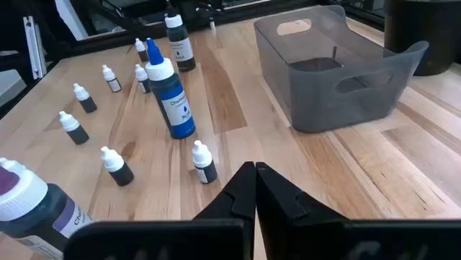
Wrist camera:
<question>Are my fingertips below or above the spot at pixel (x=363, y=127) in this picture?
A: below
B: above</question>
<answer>A</answer>
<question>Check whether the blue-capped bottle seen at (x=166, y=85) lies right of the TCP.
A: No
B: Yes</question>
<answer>A</answer>
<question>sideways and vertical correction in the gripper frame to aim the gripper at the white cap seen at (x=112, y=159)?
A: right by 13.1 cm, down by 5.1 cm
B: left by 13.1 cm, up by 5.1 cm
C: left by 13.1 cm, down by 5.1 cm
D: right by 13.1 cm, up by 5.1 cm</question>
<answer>C</answer>
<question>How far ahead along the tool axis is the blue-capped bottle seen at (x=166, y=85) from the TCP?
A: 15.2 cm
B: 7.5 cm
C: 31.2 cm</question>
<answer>A</answer>
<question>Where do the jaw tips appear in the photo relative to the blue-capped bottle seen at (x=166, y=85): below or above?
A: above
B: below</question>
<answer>B</answer>
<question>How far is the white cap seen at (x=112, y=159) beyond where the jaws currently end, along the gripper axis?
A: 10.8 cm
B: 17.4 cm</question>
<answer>A</answer>
